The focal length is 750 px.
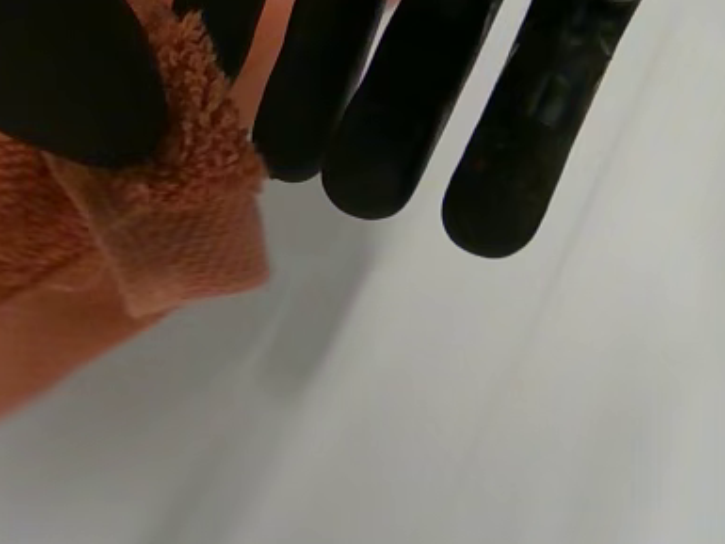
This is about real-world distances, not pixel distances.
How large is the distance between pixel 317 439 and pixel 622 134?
0.651 feet

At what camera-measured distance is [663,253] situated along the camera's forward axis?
1.010 ft

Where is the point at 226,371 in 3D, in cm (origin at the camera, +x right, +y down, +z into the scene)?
(-3.2, 2.4, 17.4)

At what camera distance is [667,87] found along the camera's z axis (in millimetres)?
352

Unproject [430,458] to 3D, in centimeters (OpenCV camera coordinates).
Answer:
(1.8, 5.0, 20.6)

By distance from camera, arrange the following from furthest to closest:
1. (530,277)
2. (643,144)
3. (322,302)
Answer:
(643,144) > (530,277) > (322,302)

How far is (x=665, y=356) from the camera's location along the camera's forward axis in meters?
0.29

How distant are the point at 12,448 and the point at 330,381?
0.260 ft

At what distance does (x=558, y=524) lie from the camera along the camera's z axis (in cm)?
23.2

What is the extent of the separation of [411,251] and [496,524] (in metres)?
0.08

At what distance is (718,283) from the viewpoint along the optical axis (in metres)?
0.33

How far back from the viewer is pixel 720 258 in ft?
1.10

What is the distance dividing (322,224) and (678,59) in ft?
0.82

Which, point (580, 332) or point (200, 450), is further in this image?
point (580, 332)

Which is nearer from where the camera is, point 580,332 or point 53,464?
point 53,464

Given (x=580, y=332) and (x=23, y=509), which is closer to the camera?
(x=23, y=509)

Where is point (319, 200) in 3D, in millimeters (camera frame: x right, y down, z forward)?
(-12, -20, 203)

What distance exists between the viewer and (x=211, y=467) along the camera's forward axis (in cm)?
16.6

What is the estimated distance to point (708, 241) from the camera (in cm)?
33.4

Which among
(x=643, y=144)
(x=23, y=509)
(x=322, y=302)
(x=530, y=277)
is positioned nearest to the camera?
(x=23, y=509)

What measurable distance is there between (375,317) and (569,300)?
86 millimetres

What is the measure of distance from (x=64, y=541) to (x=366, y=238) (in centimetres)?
11.1

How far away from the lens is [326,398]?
0.19 meters
